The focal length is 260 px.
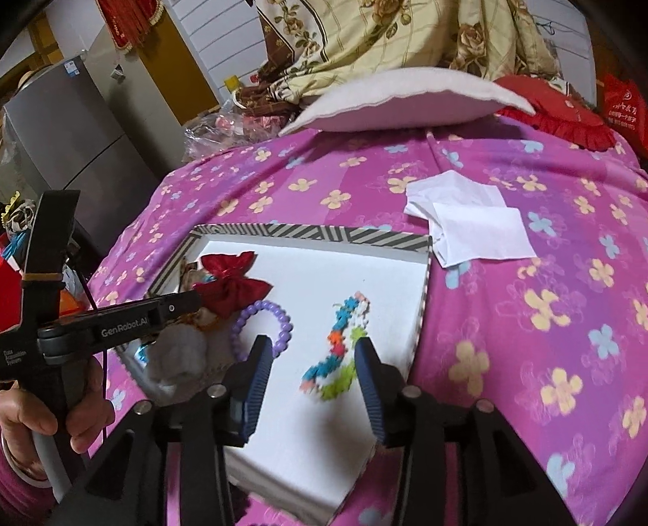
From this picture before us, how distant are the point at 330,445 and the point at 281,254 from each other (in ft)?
0.680

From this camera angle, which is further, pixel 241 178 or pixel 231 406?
pixel 241 178

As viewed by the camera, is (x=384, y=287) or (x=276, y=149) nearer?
(x=384, y=287)

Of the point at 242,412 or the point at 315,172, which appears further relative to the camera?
the point at 315,172

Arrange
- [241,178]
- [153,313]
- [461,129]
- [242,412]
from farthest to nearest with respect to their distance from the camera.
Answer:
[241,178] → [461,129] → [153,313] → [242,412]

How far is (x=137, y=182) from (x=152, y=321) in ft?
4.785

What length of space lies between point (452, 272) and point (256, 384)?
19.0 centimetres

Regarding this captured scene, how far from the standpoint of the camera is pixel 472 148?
0.307m

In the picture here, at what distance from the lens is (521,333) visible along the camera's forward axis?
150 mm

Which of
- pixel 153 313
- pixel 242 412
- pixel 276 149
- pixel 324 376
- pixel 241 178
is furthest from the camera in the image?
pixel 276 149

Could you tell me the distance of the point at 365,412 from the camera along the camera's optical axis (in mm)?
155

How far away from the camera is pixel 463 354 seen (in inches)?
6.00

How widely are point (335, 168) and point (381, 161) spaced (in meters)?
0.075

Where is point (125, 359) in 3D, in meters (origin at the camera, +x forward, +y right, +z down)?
(0.229, -0.251, 0.119)

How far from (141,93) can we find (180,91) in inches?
17.41

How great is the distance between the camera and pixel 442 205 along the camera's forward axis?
23.1cm

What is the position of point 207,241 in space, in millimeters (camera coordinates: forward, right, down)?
(368, -182, -36)

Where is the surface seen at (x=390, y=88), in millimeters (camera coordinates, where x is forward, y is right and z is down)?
(318, 107, -275)

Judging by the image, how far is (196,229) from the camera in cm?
35.0

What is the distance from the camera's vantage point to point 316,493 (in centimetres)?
12.1

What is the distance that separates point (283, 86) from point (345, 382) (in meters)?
0.860

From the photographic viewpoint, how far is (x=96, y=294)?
45.0cm

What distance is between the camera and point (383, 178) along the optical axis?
0.339 metres
